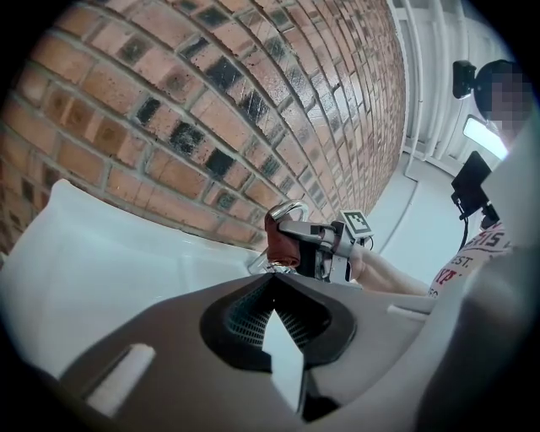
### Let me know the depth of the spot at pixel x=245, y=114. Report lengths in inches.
7.6 in.

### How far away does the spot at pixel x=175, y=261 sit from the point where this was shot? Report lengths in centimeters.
22.2 cm.

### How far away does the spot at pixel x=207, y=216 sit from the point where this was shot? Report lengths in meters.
0.266 m.

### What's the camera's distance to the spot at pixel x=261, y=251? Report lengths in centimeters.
45.4 cm.

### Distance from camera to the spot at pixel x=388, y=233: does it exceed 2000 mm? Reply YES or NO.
NO.

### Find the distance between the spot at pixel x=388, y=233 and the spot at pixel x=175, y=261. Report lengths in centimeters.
187.6 cm.

